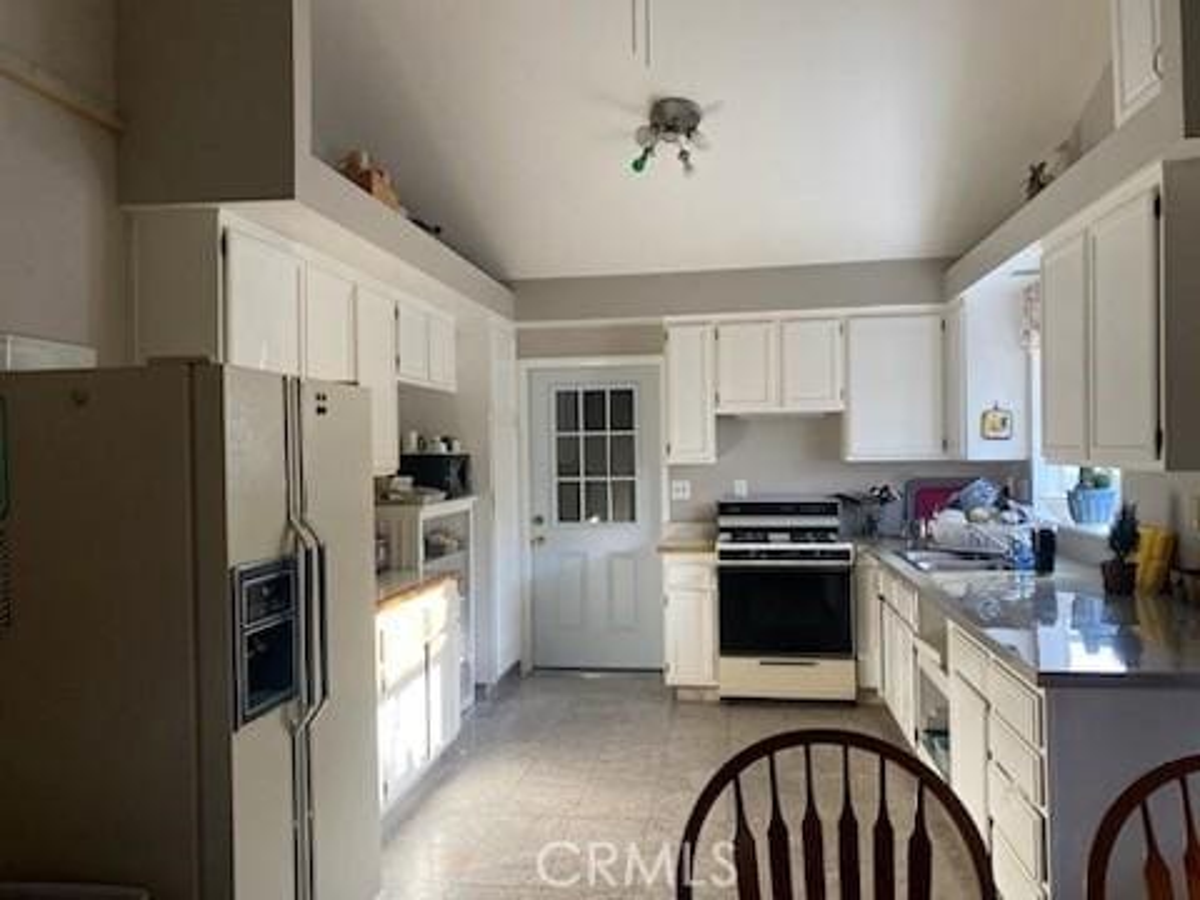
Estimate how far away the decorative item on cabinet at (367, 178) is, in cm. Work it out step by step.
Opposite edges: (340, 159), (404, 210)
Physical size ≈ 30.6 cm
Apparent size = sqrt((404 - 340)^2 + (210 - 159)^2) = 82 px
Focal length ≈ 830 px
Distance = focal length * physical size / apparent size = 830 * 30.6 / 82 = 309.7 cm
